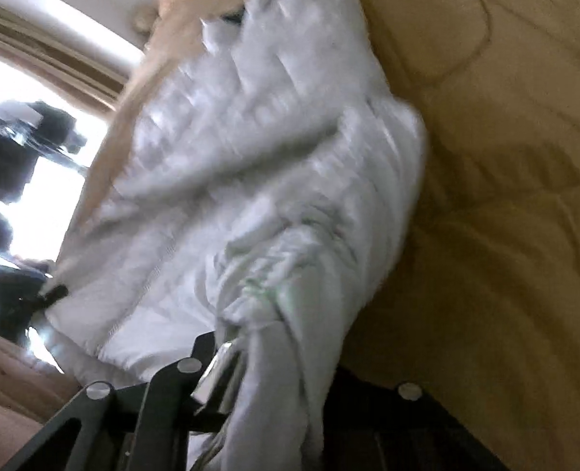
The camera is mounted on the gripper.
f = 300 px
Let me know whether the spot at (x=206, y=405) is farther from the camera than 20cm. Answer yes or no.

no

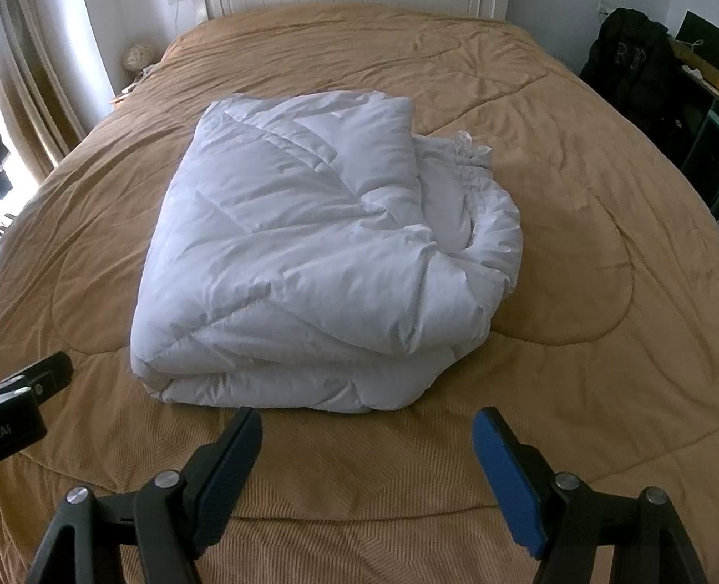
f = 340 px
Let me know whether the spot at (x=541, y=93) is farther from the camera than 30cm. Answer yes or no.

yes

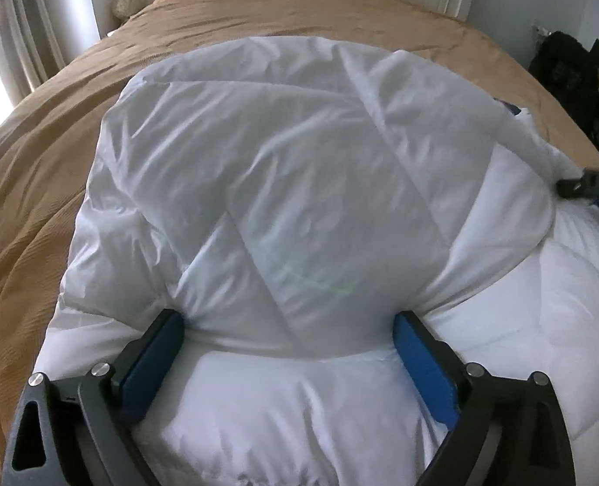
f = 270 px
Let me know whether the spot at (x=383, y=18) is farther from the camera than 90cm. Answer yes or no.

no

